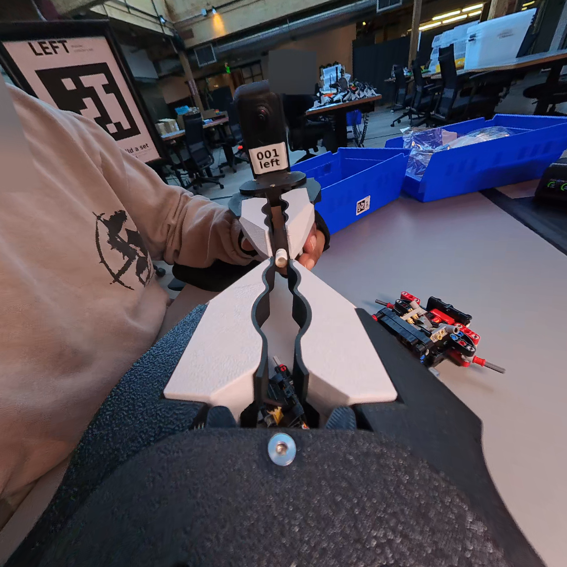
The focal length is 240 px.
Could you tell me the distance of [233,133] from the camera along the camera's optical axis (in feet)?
13.901

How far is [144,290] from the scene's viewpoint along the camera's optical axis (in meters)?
0.361

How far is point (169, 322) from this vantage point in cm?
36.9

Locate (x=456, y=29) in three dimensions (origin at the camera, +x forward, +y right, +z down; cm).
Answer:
(365.2, 266.4, -389.7)

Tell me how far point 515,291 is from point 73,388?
1.642ft

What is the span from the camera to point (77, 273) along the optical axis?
27.1cm

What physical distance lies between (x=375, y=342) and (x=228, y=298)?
0.059 meters

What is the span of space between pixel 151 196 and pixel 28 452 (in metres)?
0.360

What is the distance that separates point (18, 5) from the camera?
3327mm

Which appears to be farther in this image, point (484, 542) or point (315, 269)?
point (315, 269)

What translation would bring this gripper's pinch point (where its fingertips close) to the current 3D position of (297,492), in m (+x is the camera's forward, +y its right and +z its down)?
(-0.109, 0.003, 0.053)

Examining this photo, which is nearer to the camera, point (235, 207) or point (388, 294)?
point (235, 207)

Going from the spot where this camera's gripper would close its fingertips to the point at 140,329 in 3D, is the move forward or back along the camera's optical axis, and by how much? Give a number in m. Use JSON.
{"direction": "forward", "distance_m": 0.166}

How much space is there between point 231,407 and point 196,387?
0.037ft

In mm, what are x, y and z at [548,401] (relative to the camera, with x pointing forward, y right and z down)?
(195, 217, 97)

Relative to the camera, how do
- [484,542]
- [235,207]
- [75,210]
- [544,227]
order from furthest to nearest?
[544,227], [75,210], [235,207], [484,542]

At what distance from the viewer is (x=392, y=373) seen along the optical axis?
6.9cm

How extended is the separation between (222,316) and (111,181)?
1.314 feet

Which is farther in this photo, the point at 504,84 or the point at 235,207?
the point at 504,84

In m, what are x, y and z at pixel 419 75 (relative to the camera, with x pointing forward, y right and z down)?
(3.561, 2.031, -3.115)

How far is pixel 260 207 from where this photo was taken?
207 millimetres

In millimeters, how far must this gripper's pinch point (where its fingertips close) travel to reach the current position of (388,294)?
225

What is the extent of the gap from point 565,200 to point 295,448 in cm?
62.9

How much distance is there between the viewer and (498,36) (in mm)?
2909

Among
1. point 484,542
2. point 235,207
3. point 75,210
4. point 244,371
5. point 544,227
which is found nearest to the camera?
point 484,542

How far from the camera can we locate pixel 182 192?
0.443 metres

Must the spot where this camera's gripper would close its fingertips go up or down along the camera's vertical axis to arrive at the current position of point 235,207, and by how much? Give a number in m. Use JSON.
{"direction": "up", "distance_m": 0.056}
